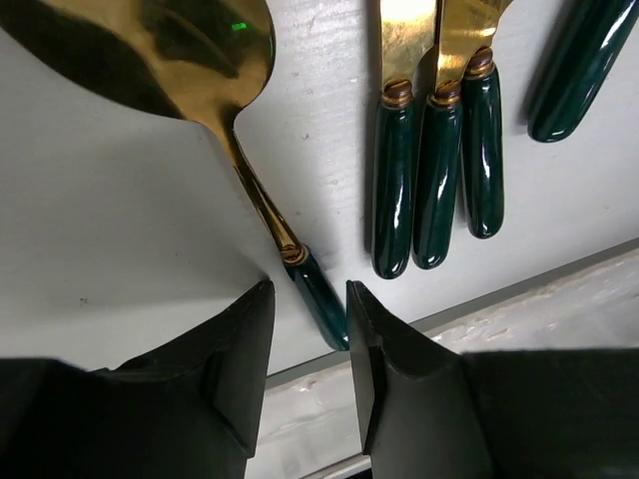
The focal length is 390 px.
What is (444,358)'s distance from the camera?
0.073 m

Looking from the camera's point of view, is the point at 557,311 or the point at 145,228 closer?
the point at 145,228

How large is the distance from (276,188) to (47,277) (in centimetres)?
6.8

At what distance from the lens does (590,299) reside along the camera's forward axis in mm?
321

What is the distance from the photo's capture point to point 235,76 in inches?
2.96

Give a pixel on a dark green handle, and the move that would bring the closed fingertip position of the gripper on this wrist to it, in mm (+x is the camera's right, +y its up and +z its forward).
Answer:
[318, 293], offset (4, -2, -6)

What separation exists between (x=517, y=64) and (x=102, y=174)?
10.9cm

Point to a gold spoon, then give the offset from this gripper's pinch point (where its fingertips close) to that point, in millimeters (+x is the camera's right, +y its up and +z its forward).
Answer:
[191, 51], offset (-17, 50, -81)

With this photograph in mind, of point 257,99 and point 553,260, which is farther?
point 553,260

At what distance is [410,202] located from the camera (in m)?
0.123

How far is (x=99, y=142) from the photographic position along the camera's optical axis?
8.2 cm

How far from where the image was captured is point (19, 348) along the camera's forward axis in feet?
0.417

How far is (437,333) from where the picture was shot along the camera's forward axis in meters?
0.254

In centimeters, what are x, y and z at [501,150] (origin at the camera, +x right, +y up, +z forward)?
(5.5, 2.9, 12.0)

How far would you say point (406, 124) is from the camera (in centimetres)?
9.8

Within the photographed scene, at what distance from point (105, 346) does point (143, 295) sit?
0.034 metres

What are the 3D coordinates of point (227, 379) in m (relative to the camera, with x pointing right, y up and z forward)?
(-0.020, -0.028, 0.082)

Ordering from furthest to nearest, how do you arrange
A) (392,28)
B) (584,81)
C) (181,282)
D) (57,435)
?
(181,282)
(584,81)
(392,28)
(57,435)

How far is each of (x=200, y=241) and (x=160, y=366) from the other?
5.3cm
